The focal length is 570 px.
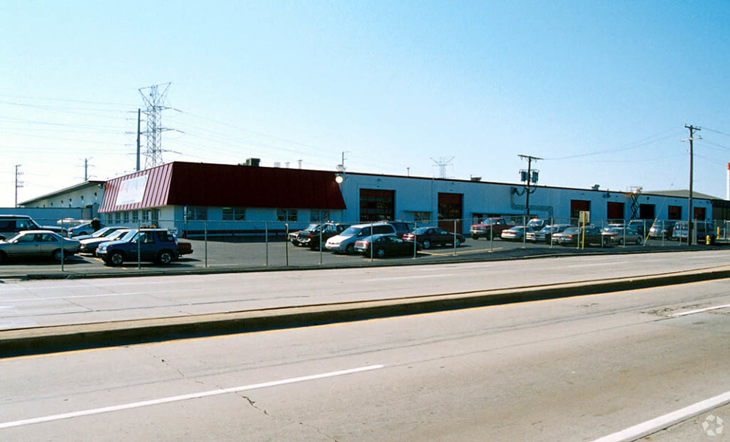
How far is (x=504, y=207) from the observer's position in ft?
205

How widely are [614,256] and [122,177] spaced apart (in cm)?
4222

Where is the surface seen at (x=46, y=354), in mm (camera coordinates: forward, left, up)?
(7535, 4183, -1755)

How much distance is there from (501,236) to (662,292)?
1109 inches

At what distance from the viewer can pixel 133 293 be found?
14719mm

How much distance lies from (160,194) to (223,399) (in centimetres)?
4100

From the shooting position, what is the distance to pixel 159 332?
8.59 m

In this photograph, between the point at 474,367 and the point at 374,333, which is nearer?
the point at 474,367

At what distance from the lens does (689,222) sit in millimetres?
46781

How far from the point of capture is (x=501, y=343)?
27.6 ft

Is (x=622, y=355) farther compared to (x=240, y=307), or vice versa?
(x=240, y=307)

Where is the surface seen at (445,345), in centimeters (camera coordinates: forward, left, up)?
(823, -116, -179)

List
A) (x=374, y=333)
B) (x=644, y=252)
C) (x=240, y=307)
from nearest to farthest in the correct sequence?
(x=374, y=333), (x=240, y=307), (x=644, y=252)

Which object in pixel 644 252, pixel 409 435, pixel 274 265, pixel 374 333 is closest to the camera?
pixel 409 435

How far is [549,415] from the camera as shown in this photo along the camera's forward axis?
5.28 m

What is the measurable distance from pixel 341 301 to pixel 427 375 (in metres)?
6.08

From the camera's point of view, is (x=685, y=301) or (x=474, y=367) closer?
(x=474, y=367)

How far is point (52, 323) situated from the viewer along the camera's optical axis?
965 centimetres

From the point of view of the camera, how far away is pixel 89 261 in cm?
2605

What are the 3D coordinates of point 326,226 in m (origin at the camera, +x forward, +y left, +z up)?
(34.56, 2.31, -0.34)

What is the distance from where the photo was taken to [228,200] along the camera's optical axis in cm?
4484

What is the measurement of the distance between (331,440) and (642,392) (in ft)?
11.3

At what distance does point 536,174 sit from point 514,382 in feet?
188
